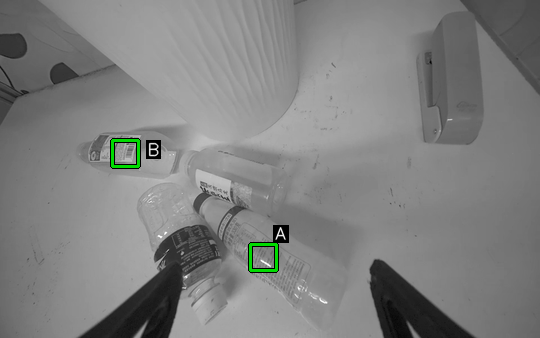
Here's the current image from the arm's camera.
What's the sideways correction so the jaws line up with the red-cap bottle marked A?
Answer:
left by 0.4 in
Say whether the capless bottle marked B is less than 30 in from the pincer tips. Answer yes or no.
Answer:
yes
